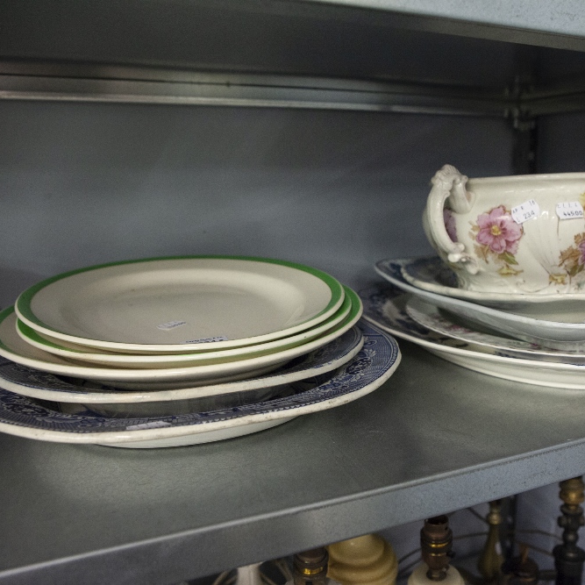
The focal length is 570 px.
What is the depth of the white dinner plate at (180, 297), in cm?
50.5
